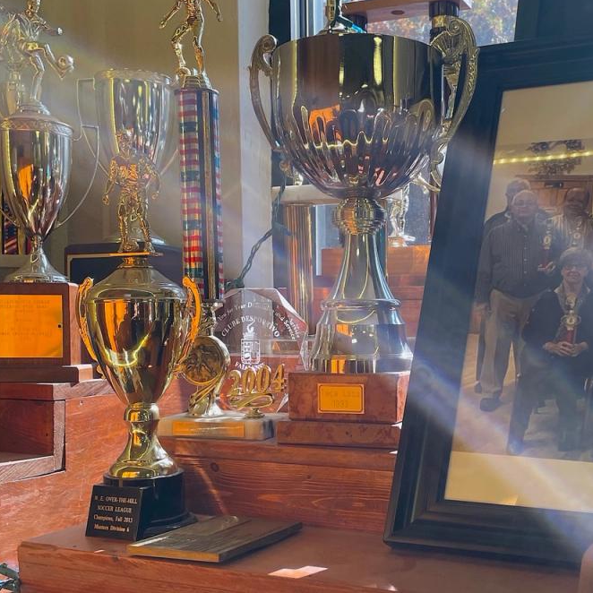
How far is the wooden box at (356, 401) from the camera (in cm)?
88.2
